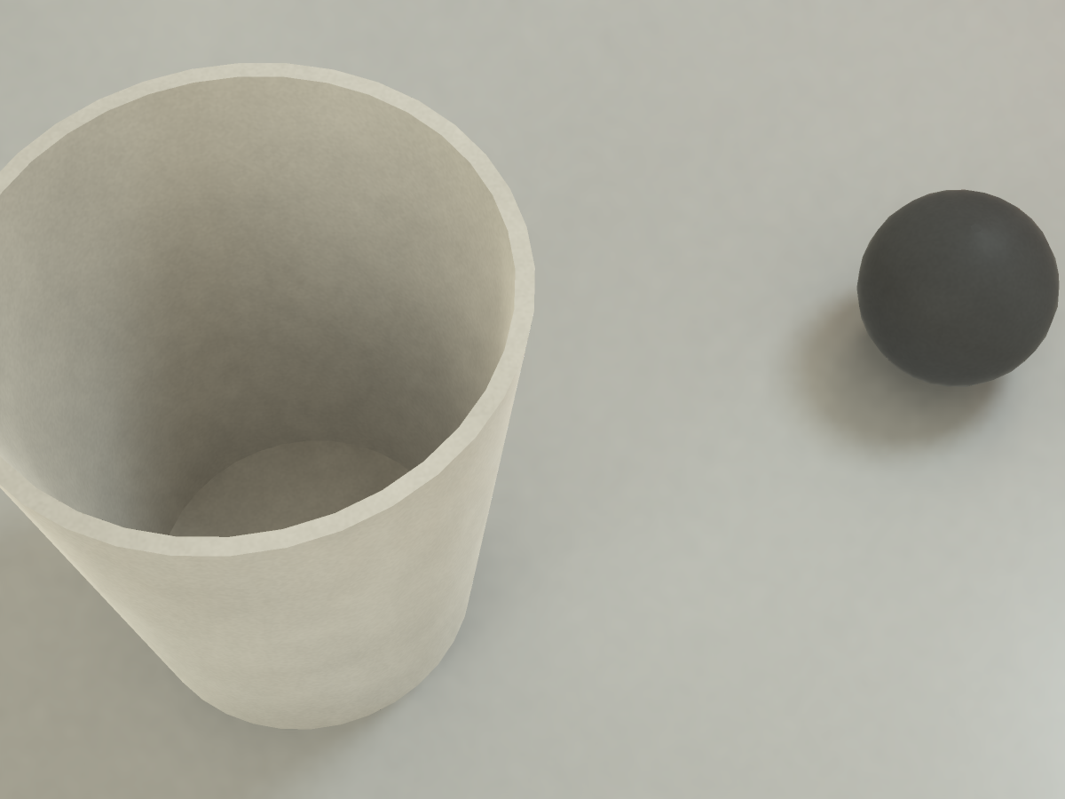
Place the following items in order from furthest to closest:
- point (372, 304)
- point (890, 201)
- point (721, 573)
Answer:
point (890, 201) → point (721, 573) → point (372, 304)

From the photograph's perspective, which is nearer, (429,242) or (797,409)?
(429,242)

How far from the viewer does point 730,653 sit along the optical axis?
34.4 cm

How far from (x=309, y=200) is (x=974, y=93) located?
7.07 inches

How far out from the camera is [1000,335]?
348 millimetres

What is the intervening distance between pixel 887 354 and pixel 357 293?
10.9 cm

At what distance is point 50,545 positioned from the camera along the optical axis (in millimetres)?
358

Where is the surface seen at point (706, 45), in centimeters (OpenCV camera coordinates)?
(4.1, -8.4, 42.7)

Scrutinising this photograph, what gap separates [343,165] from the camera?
30.6 centimetres

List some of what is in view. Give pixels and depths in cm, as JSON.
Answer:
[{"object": "ball", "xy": [958, 288], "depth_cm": 34.5}]

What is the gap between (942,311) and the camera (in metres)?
0.347

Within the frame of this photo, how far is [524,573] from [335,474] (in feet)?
0.143

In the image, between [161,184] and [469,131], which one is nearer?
[161,184]

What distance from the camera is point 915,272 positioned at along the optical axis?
13.72 inches

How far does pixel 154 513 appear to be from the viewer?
13.68 inches

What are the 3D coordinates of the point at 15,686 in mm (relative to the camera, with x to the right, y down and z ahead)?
(-98, 55, 342)

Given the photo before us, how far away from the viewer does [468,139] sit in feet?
0.939

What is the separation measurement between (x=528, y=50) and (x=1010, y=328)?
0.141m
